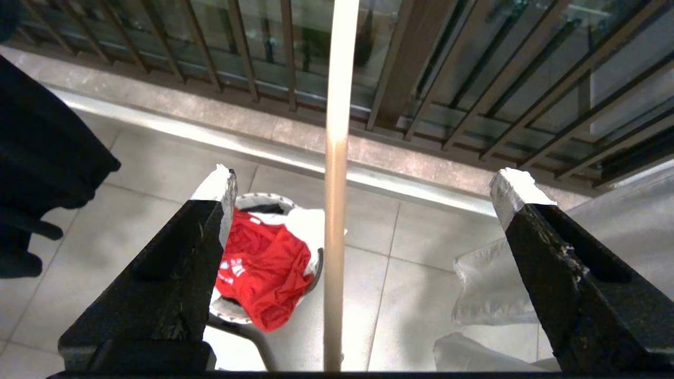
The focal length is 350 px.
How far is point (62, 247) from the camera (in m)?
1.24
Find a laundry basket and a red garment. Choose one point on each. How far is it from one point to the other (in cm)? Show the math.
Laundry basket: at (225, 308), depth ≈ 95.0 cm
Red garment: at (260, 279), depth ≈ 91.3 cm
Gap in the image plane ≈ 14.0 cm
Depth gap = 95.0 − 91.3 = 3.7 cm
Straight-line distance = √(gap in the image plane² + depth gap²) = √(14.0² + 3.7²) = 14.5 cm
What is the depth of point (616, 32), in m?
0.61
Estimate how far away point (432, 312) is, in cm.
125.1
